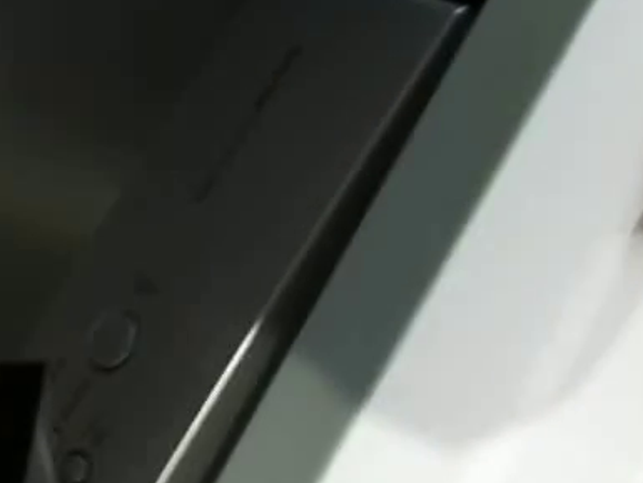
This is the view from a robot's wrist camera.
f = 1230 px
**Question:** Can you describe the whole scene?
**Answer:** A dark grey panel with round buttons and faint markings fills the left side, and its shiny edge runs diagonally across the view. To the right is a pale surface, partly covered by a grey-green band and soft shadows. The picture is blurry and the left side is dimly lit.

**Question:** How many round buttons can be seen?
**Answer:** Two round buttons.

**Question:** is the larger round button at <112, 340> closer than 30 cm to the camera
(yes/no)
**Answer:** no

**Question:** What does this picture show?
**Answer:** It is a blurry, tilted close-up of a dark panel with round buttons and a shiny edge, next to a pale surface.

